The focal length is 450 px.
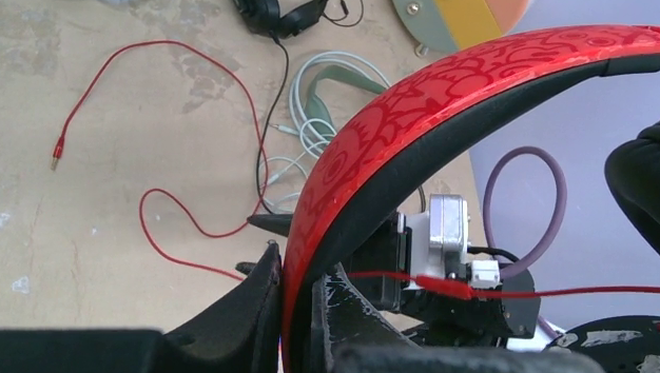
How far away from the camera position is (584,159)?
0.783 meters

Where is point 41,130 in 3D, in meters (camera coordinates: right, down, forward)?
(-0.316, -0.062, 0.491)

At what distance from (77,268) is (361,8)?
2.022 ft

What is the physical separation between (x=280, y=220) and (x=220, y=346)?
12.26 inches

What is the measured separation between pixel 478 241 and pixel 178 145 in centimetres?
60.4

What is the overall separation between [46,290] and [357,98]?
52.2cm

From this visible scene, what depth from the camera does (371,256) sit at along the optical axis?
1.181 feet

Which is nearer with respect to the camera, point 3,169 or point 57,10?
point 3,169

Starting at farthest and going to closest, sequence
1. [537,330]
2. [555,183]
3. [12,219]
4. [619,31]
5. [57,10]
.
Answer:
[555,183] → [57,10] → [12,219] → [537,330] → [619,31]

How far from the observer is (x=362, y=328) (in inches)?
3.32

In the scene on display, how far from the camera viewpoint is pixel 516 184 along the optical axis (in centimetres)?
89.1

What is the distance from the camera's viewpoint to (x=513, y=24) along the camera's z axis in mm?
728

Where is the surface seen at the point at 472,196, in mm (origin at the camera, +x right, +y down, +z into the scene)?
(287, 20, 910)

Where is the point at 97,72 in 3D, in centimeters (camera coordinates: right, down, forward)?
(-27.7, -13.6, 53.4)

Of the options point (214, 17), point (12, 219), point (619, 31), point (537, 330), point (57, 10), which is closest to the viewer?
point (619, 31)

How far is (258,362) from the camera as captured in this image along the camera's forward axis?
0.089 m

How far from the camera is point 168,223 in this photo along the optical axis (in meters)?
0.555

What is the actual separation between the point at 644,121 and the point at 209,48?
0.676m

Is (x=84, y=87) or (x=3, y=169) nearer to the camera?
(x=3, y=169)

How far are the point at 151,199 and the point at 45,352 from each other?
549 mm

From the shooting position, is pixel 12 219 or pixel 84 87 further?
pixel 84 87

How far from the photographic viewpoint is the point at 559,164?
815 millimetres

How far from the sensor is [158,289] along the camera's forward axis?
0.537 m
